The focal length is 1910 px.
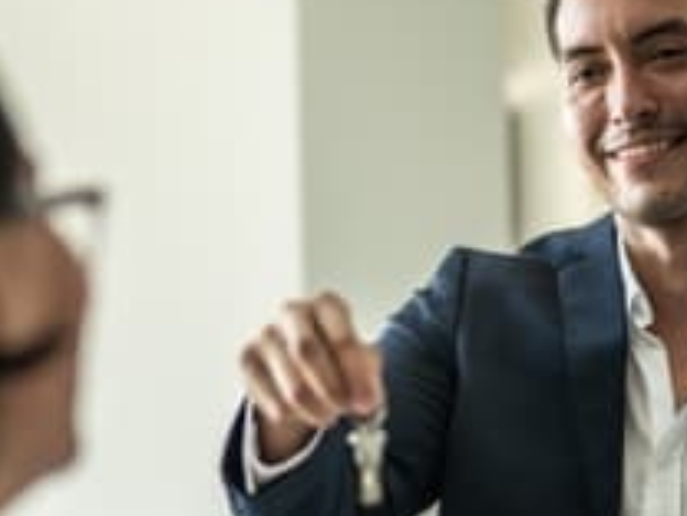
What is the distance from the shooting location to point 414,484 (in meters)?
1.70

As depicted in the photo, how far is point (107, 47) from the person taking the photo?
10.9ft

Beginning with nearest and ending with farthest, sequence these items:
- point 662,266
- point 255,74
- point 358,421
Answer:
point 358,421
point 662,266
point 255,74

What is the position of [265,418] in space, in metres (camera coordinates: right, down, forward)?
(-0.06, 0.13, 1.51)

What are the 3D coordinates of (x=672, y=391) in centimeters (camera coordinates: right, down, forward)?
(29, 12, 170)

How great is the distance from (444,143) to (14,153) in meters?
2.87

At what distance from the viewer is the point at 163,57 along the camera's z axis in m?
3.27

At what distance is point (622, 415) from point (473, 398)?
5.1 inches

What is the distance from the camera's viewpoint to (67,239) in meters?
0.74

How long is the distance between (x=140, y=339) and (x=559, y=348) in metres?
1.67

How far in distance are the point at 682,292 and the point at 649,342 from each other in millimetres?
67

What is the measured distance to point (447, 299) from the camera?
1.75 meters

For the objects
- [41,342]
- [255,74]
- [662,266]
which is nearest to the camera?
[41,342]

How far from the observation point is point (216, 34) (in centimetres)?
324

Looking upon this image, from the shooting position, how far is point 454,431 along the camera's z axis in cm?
169

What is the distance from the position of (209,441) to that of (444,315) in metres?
1.54

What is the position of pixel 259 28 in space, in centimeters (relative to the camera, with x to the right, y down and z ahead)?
(-14, -38, 320)

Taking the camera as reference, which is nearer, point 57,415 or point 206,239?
point 57,415

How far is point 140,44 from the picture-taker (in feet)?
10.8

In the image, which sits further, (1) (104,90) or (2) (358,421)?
(1) (104,90)

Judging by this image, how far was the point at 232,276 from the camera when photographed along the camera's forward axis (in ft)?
10.6

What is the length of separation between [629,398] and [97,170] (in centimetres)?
178

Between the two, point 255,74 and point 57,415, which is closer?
point 57,415
